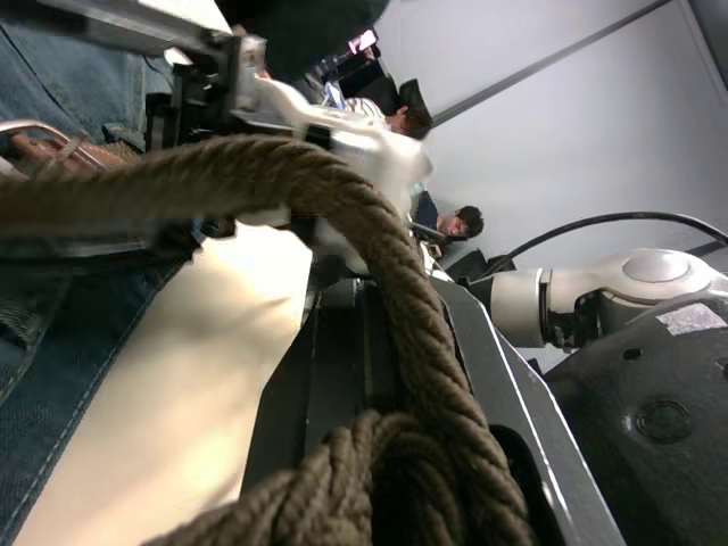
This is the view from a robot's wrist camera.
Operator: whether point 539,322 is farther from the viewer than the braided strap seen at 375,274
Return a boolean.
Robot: true
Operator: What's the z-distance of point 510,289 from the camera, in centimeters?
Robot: 34.0
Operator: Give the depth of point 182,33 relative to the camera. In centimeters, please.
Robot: 15.4
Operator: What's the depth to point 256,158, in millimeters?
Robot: 68
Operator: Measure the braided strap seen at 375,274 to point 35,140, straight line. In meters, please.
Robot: 0.200
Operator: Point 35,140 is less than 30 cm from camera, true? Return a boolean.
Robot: true
